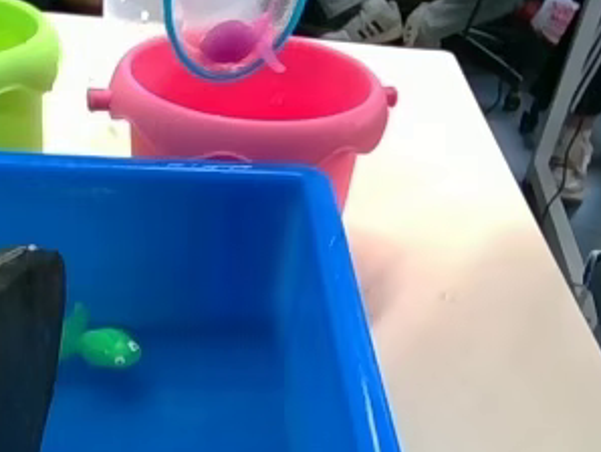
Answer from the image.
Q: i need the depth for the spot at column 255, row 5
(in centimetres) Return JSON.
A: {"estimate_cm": 33.9}
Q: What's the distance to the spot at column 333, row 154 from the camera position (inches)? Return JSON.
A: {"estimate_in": 12.1}
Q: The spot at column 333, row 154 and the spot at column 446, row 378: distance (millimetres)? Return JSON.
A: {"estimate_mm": 103}
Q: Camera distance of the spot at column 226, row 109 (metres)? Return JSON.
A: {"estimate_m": 0.371}
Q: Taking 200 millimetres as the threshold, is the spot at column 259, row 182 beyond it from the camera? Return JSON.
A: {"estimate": true}
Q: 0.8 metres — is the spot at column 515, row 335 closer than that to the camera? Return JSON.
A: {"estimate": true}
